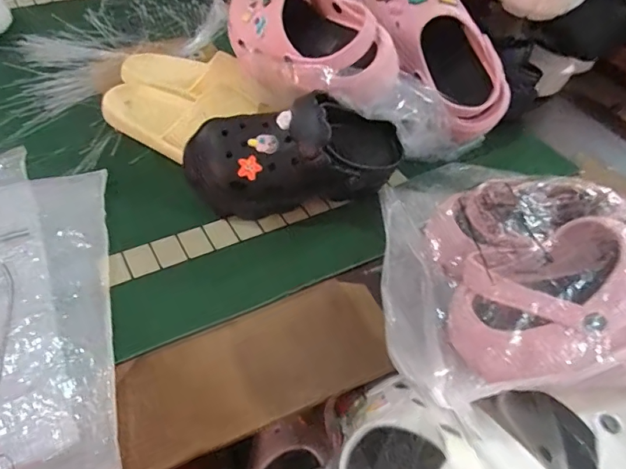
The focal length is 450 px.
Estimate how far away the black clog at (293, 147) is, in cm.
51.1
